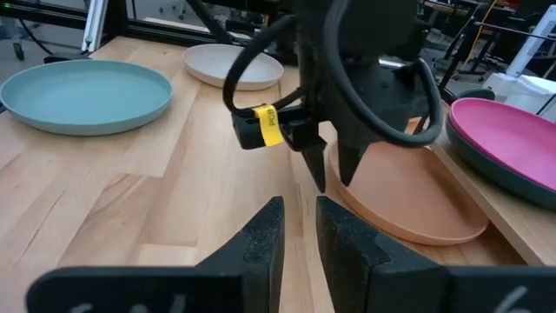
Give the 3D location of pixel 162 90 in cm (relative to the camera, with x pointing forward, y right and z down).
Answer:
(40.0, -16.3, -9.6)

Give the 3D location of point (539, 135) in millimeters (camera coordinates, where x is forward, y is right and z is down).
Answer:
(371, 349, -31)

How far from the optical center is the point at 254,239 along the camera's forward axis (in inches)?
2.78

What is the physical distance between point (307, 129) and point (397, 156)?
213 millimetres

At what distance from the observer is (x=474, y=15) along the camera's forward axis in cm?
334.3

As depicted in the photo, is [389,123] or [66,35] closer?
[389,123]

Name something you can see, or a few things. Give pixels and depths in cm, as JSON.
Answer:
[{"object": "dark teal plate", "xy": [495, 169], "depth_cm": 27.9}]

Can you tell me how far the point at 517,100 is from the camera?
7.430ft

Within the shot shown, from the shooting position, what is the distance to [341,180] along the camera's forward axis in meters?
0.301

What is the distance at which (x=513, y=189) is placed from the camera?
278 millimetres

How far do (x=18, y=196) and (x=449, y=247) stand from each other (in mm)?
394

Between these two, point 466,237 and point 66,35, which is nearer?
point 466,237

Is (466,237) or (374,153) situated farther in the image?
(374,153)

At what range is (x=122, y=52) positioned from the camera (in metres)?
0.508

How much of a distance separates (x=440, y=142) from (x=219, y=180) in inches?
10.93

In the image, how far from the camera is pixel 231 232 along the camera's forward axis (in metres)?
0.245

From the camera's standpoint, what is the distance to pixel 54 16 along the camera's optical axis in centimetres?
54.4

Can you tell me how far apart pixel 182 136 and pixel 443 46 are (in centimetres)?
423.8
